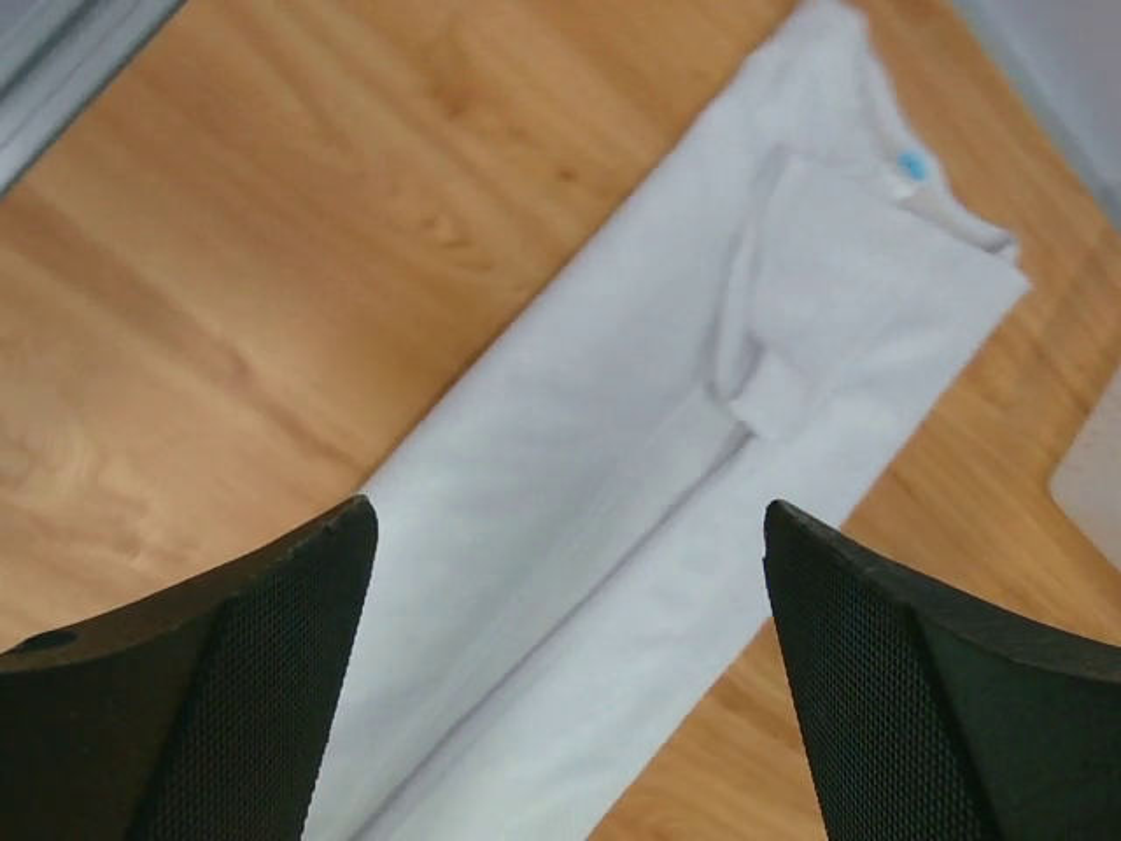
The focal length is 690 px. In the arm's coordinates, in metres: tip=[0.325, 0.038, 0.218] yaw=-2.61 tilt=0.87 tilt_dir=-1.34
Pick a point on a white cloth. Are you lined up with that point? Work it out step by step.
White cloth: pixel (773, 310)
Spot straight below the gripper: (433, 447)
Gap right in the picture ~ 0.198 m
Gap up in the picture ~ 0.077 m
Picture right, in the arm's axes = (cos(yaw), sin(yaw)) = (cos(-2.61), sin(-2.61)) = (-0.862, -0.507)
Picture up, in the arm's axes = (-sin(yaw), cos(yaw)) = (0.507, -0.862)
Move = gap right * picture right + gap up * picture up = 0.198 * (-0.862, -0.507) + 0.077 * (0.507, -0.862) = (-0.132, -0.167) m
Target = tip + move = (0.325, 0.038) + (-0.132, -0.167) = (0.193, -0.129) m
Distance to move = sqrt((-0.132)**2 + (-0.167)**2) = 0.213 m
Lined up (within 0.02 m)? 0.213 >= 0.02, so no
